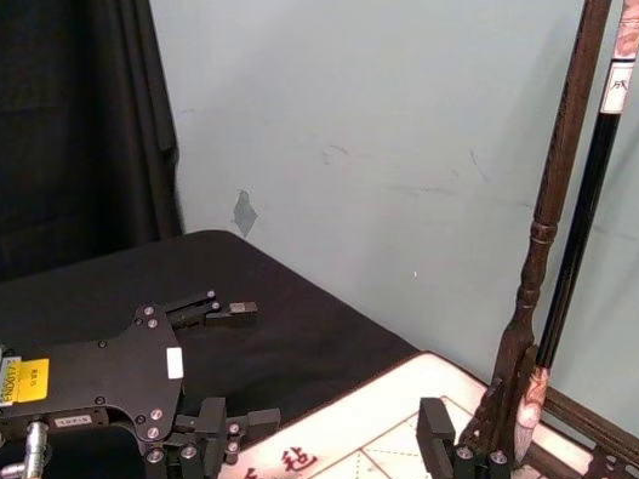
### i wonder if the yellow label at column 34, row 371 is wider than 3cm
No.

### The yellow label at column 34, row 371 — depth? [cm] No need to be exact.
26cm.

